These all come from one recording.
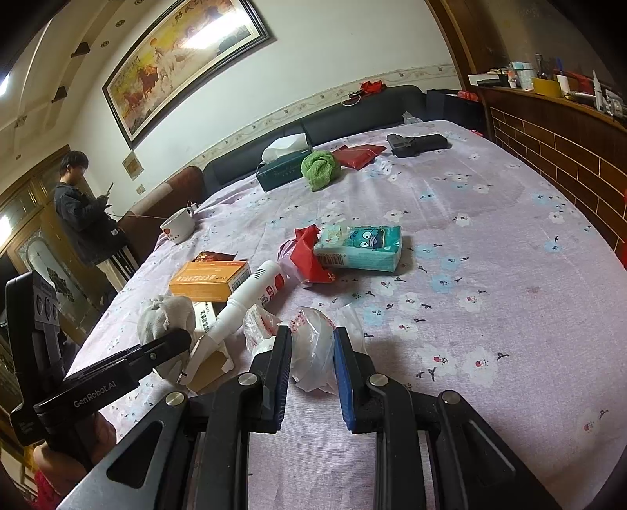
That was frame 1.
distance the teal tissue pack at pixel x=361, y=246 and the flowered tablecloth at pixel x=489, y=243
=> about 12.0 cm
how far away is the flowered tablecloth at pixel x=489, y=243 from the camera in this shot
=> about 16.8 cm
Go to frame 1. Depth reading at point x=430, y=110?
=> about 97.0 cm
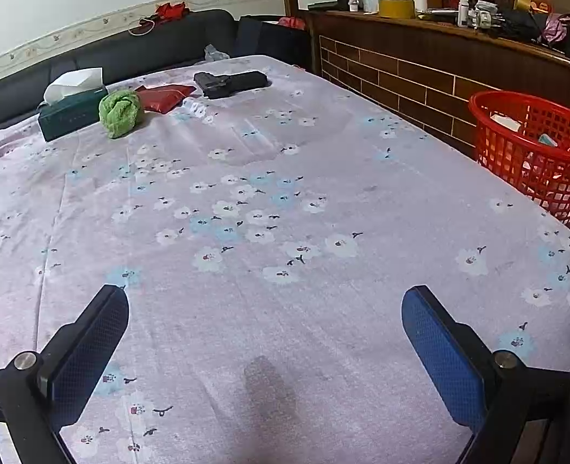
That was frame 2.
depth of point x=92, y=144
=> about 43.1 cm
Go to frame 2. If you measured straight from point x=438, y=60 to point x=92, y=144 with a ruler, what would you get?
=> about 77.2 cm
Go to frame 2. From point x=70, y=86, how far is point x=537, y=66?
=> about 90.7 cm
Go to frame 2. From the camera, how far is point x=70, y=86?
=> about 48.3 cm
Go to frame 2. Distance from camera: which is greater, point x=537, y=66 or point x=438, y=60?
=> point x=438, y=60
